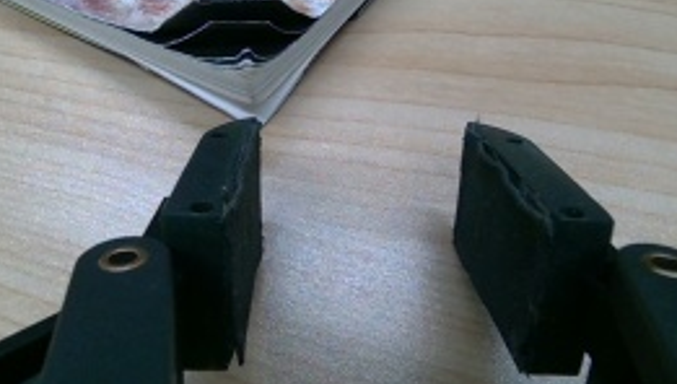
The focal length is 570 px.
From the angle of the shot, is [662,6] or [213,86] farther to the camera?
[662,6]

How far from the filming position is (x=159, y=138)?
0.396 feet

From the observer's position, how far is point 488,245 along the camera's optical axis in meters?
0.085

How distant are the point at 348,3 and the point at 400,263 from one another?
0.210 ft

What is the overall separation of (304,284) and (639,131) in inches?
3.25

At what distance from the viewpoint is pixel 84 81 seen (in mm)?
128

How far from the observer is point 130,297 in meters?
0.061

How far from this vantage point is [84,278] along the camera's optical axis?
6.3cm

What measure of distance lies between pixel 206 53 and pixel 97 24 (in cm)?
2.8

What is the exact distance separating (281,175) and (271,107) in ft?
0.056

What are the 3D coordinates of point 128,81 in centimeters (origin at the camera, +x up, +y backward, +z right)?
(2.6, -12.8, -4.9)

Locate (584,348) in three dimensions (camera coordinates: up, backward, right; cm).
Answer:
(-2.0, -7.4, 3.1)

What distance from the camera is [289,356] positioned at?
9.9cm

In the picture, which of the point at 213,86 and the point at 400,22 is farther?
the point at 400,22

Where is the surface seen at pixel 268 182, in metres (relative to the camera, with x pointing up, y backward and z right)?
(0.002, -0.116, -0.015)

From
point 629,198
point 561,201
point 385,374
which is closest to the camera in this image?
point 561,201

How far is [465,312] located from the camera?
0.104m

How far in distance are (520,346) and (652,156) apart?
0.071 metres

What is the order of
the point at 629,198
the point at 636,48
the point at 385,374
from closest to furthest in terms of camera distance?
the point at 385,374 → the point at 629,198 → the point at 636,48

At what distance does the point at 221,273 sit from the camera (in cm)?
7.1

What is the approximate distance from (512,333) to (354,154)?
5.4cm

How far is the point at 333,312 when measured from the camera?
0.338 ft

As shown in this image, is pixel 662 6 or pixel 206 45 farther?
pixel 662 6
